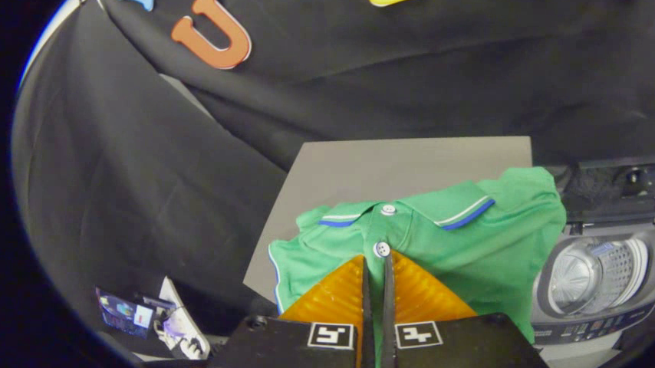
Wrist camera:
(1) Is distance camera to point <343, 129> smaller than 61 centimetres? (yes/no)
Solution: No.
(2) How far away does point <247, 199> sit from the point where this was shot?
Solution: 106.7 centimetres.
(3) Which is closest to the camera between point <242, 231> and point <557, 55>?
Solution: Point <557, 55>.
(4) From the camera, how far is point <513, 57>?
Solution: 36.1 centimetres.
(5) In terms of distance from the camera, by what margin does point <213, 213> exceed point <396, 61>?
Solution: 43.5 centimetres.
